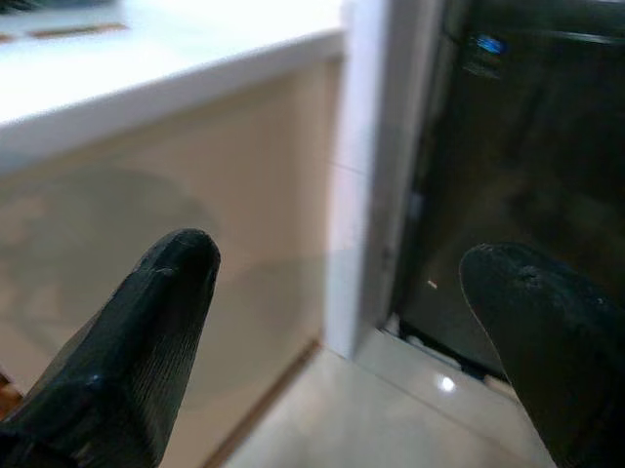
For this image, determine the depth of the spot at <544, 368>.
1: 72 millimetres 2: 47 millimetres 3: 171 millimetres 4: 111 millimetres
1
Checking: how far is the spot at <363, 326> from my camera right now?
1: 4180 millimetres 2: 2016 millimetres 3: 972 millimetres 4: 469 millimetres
3
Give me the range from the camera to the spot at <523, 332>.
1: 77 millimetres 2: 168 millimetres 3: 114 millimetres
1
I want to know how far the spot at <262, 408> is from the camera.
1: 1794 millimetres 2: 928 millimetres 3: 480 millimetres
2
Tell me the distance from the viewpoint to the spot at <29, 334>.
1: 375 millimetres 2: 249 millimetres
1
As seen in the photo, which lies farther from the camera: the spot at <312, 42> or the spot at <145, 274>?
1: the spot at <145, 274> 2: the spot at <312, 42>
2
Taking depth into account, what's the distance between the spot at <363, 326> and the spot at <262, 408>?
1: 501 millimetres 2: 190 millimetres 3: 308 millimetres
3
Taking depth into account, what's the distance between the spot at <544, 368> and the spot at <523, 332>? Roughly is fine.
7 millimetres.
